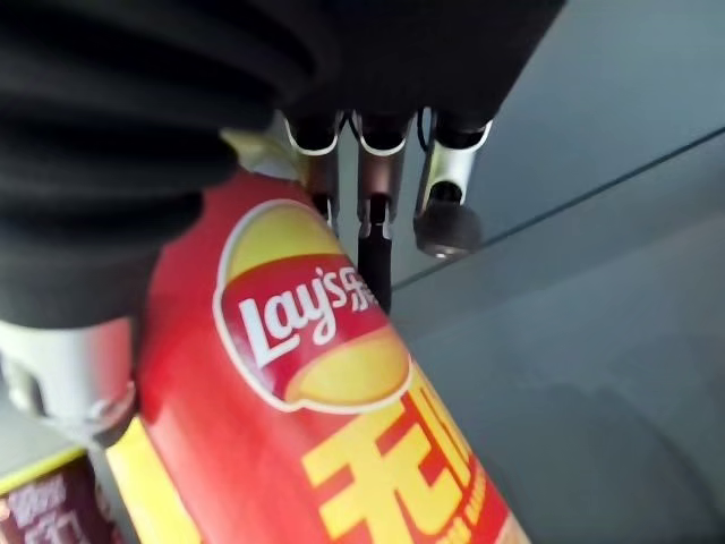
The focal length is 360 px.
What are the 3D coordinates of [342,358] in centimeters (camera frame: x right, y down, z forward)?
(-0.1, 1.5, 7.9)

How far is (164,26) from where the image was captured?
38 mm

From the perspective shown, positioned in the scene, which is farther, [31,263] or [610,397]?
[610,397]

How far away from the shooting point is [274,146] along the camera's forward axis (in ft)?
0.34

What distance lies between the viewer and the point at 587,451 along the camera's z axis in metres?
0.23

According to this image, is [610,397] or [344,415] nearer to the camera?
[344,415]

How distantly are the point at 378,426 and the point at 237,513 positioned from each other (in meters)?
0.03

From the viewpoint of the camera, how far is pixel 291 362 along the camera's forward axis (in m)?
0.08

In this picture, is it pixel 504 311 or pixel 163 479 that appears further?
pixel 504 311

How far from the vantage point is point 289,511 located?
6.7 centimetres

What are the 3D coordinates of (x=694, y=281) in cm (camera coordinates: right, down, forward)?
(19.6, -0.4, 20.0)

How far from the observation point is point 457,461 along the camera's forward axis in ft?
0.27

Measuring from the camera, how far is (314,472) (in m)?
0.07

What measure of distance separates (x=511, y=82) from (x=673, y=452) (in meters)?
0.25

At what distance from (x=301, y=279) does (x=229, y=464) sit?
41mm

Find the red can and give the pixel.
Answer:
[318,443]

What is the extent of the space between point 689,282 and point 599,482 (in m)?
0.14

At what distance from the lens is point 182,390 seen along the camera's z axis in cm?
7.4
